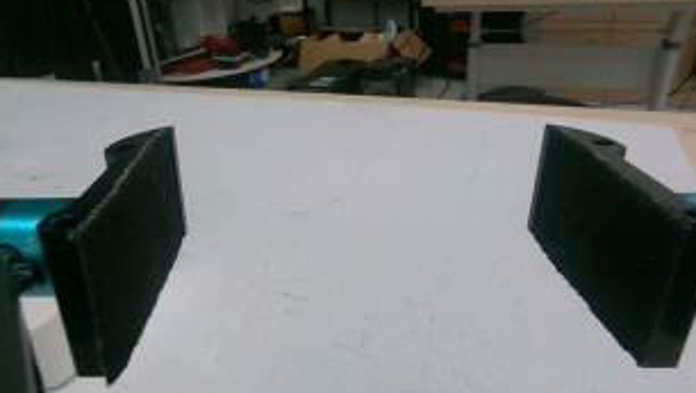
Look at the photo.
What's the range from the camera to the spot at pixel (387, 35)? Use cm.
Close to 253.3 centimetres.
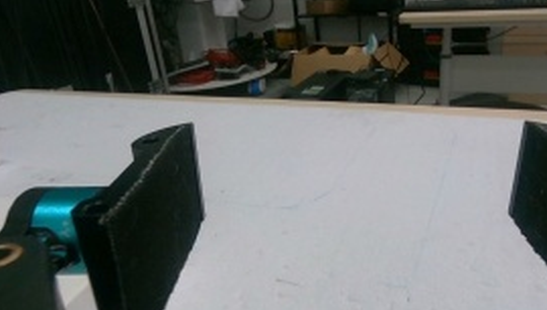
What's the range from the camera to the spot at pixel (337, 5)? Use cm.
Close to 310.8 centimetres.
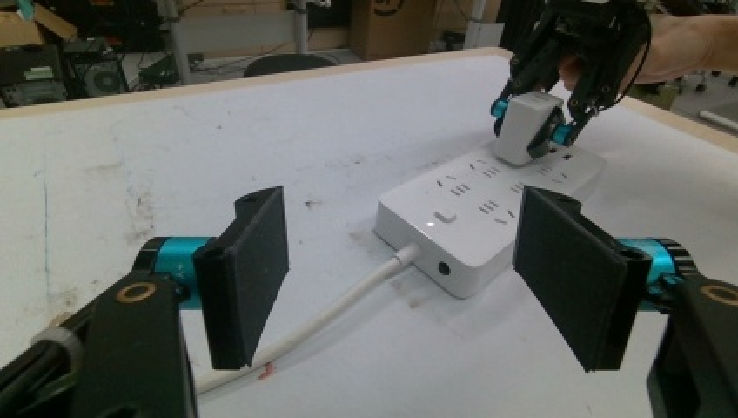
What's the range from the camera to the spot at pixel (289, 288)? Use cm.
Close to 23.6 centimetres.
